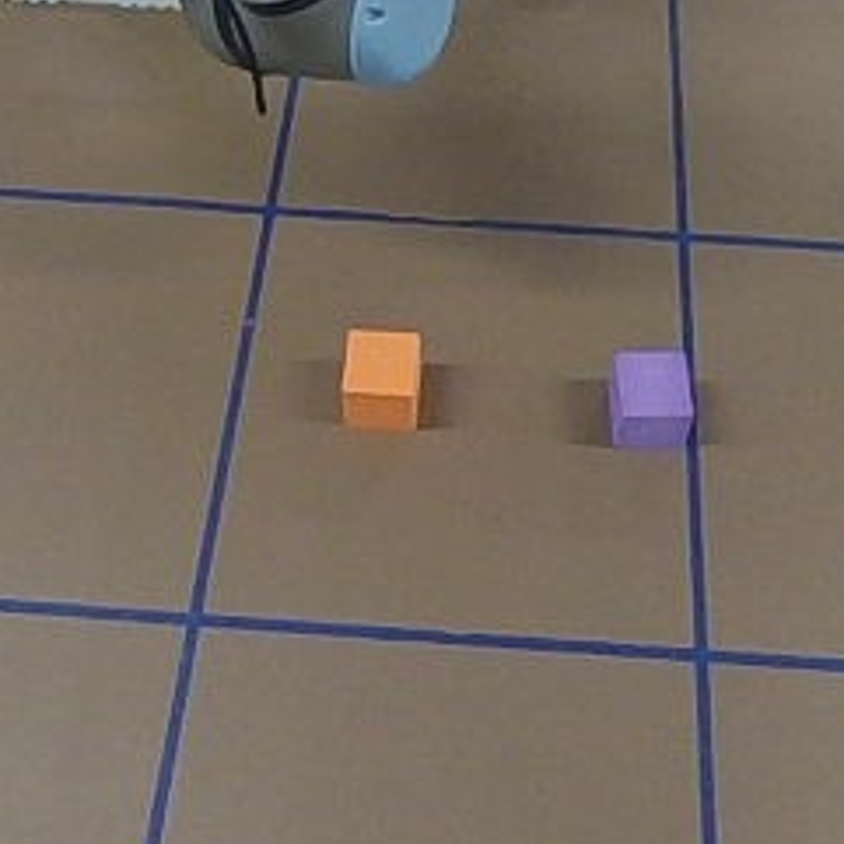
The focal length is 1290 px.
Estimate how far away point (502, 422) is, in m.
1.117
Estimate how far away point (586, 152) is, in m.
1.293
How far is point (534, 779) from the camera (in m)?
0.950
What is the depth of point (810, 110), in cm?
132.2
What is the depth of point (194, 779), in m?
0.949
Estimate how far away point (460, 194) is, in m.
1.261
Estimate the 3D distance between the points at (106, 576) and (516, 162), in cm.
54.6
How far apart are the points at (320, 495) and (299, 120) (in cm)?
41.1
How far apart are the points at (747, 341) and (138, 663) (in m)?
0.586
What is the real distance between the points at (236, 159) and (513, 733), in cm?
61.3
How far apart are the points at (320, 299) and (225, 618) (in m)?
0.305
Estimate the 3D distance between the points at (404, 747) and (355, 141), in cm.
59.2
